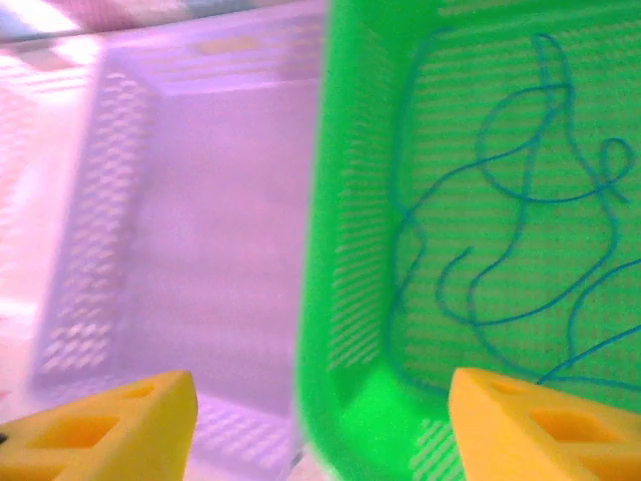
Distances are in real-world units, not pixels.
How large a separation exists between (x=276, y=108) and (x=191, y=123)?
0.10 meters

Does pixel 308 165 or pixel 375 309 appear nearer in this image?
pixel 375 309

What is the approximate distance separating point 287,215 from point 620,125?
25.7 cm

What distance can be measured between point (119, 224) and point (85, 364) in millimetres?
139

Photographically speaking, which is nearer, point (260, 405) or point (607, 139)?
point (607, 139)

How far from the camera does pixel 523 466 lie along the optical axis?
63mm

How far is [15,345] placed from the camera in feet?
1.54

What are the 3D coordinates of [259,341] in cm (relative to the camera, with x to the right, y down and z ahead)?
(-4.9, 8.8, 34.7)

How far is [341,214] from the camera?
0.25 m

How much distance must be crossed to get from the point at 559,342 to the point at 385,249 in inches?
5.25

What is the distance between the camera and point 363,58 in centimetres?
27.2

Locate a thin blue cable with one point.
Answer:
(521,220)

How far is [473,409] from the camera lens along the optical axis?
0.08 meters

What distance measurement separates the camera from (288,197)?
36.0cm

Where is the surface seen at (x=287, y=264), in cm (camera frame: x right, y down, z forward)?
(-2.5, 2.0, 34.9)

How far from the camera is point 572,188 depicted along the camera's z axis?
27.3 centimetres

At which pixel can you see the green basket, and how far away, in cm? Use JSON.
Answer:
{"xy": [346, 251], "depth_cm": 25.2}

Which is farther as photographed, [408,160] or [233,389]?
[233,389]

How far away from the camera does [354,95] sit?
26.0 centimetres
